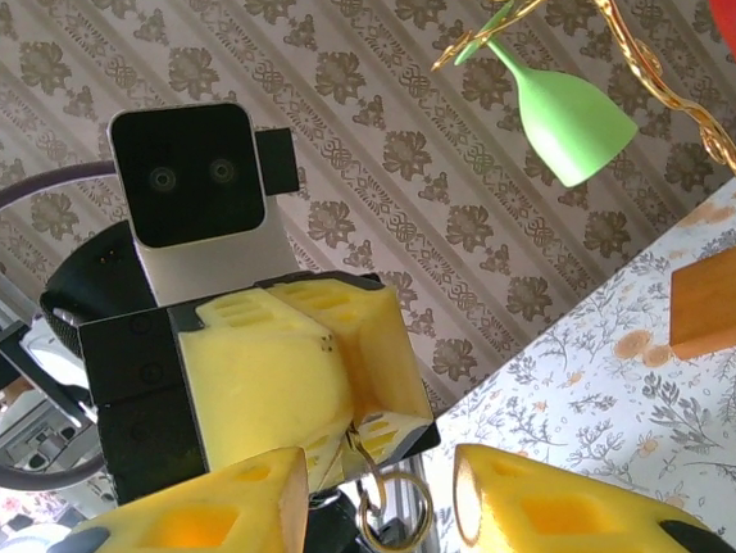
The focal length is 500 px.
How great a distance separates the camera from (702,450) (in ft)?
1.162

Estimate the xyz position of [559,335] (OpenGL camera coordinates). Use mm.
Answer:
(238, -73, -617)

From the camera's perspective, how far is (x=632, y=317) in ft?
1.763

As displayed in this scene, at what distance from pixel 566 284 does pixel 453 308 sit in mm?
167

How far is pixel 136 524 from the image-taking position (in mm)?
65

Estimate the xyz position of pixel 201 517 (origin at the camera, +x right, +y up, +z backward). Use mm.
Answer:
(-24, -35, -72)

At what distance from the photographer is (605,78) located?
26.09 inches

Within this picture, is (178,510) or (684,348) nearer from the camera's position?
(178,510)

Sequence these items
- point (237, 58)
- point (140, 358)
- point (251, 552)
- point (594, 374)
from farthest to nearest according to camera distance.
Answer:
point (237, 58) > point (594, 374) > point (140, 358) > point (251, 552)

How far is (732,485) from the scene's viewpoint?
1.046ft

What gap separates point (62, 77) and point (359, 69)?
1.306 ft

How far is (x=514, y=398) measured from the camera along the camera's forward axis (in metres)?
0.582

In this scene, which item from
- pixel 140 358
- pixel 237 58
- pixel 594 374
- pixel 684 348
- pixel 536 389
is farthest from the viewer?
pixel 237 58

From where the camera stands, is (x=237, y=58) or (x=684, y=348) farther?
(x=237, y=58)

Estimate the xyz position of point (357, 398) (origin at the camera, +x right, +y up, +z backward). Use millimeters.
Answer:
(-2, -21, -87)

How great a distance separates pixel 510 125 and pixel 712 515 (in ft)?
1.676

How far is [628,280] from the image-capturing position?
59.9 centimetres

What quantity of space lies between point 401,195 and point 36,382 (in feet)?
1.556

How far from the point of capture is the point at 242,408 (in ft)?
0.307

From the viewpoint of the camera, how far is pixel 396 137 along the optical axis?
2.240ft

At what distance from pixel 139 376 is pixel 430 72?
0.618 meters

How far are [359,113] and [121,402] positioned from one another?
59.4 cm

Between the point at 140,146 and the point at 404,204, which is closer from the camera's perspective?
the point at 140,146
